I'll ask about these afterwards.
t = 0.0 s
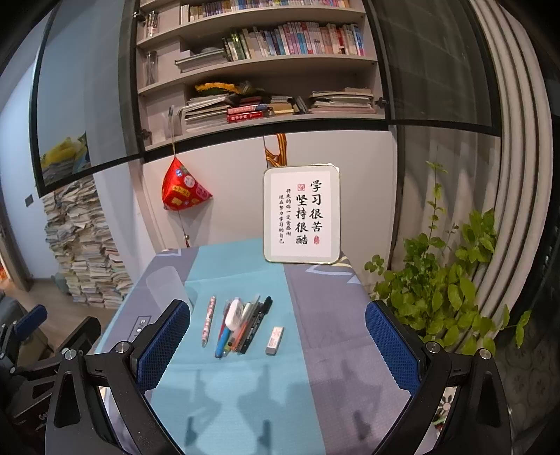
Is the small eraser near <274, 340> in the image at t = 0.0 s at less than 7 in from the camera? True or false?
False
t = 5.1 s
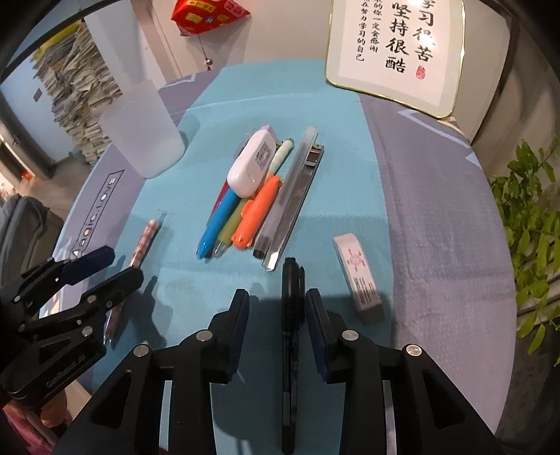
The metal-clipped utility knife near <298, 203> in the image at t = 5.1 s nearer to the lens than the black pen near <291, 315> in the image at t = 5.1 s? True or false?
False
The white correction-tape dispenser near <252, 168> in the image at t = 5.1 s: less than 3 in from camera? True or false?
False
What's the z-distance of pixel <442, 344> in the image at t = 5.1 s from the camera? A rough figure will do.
4 in
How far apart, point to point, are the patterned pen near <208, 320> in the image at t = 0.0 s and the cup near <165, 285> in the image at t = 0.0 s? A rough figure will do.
4 in
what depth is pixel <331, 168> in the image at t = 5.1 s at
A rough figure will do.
7 in
